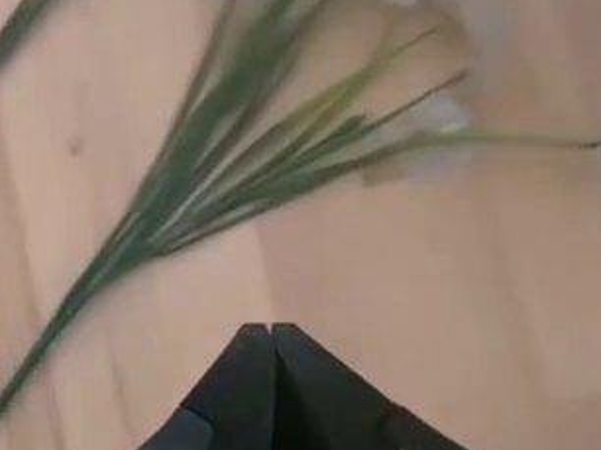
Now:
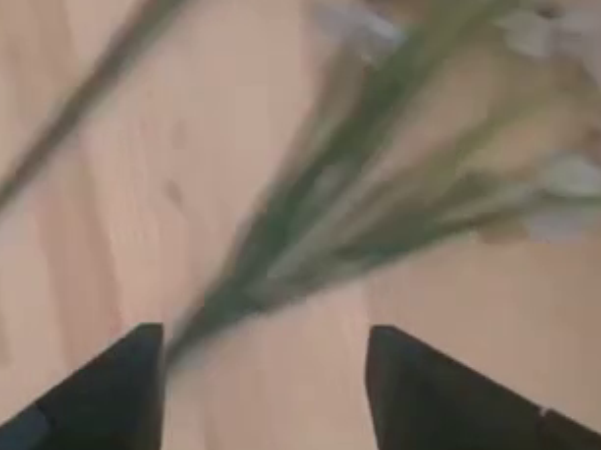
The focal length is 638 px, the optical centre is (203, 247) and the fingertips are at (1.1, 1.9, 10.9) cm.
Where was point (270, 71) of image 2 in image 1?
[162, 28]
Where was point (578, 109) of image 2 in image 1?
[447, 51]
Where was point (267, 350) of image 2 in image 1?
[168, 289]
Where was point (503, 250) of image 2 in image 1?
[384, 189]
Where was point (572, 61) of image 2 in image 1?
[440, 7]
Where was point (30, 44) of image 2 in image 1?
out of view
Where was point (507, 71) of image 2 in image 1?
[382, 22]
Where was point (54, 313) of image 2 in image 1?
out of view
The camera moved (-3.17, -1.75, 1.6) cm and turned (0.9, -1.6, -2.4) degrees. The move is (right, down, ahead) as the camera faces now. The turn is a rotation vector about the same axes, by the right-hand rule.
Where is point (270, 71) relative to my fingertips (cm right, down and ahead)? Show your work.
Match in image 1: (162, 28)
Lens distortion: small
Corrected for the turn = (162, 28) rotated by (-0.9, 1.6, 2.4) degrees = (189, 38)
Shift in x = 189 - 270 = -81 px
Pixels from centre = 189 - 203 = -14 px
Depth = (focal length × move right - pixels from centre × move ahead) / shift = (638 × (-3.17) - (-14) × 1.6) / (-81) = (-2022.46 - (-22.4)) / (-81) = -2000.06 / (-81) = 24.7 cm
Right of the camera = (x - centre x) × depth / focal length = (270 - 203) × 24.7 / 638 = 2.6 cm
Down from the camera = (y - centre y) × depth / focal length = (71 - 247) × 24.7 / 638 = -6.8 cm
Offset = (right, down, depth) - fingertips = (2.6, -6.8, 24.7) - (1.1, 1.9, 10.9) = (1.5, -8.7, 13.8) cm
Is that point where the fingertips would close? no
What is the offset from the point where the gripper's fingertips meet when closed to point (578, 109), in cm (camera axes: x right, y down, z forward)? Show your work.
Match in image 1: (447, 51)
Lens distortion: small
Corrected for the turn = (447, 51) rotated by (-0.9, 1.6, 2.4) degrees = (474, 71)
Shift in x = 474 - 578 = -104 px
Pixels from centre = 474 - 203 = 271 px
Depth = (focal length × move right - pixels from centre × move ahead) / shift = (638 × (-3.17) - 271 × 1.6) / (-104) = (-2022.46 - 433.6) / (-104) = -2456.06 / (-104) = 23.6 cm
Right of the camera ≈ 14.0 cm
Down from the camera ≈ -5.2 cm
Offset = (right, down, depth) - fingertips = (14.0, -5.2, 23.6) - (1.1, 1.9, 10.9) = (12.9, -7.1, 12.7) cm
Is that point where the fingertips would close? no
